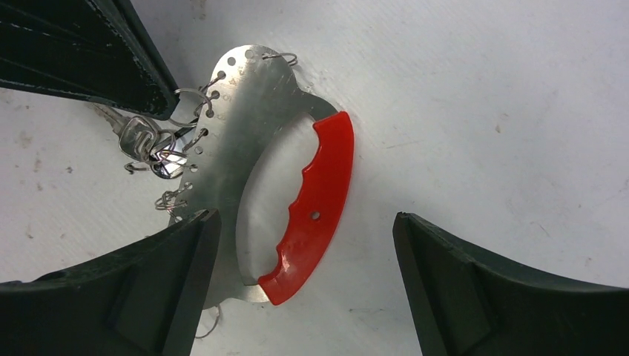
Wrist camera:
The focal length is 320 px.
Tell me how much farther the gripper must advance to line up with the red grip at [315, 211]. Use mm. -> Approx. 22 millimeters.
